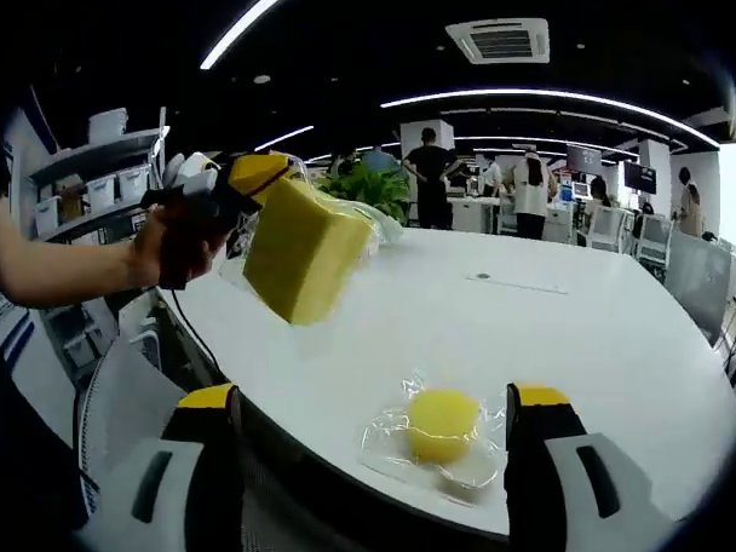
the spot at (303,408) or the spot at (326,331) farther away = the spot at (326,331)
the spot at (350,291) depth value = 63.7 cm
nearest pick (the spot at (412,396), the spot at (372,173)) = the spot at (412,396)
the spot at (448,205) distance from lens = 305.1 cm
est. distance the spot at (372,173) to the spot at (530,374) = 73.7 cm
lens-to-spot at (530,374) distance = 29.4 cm
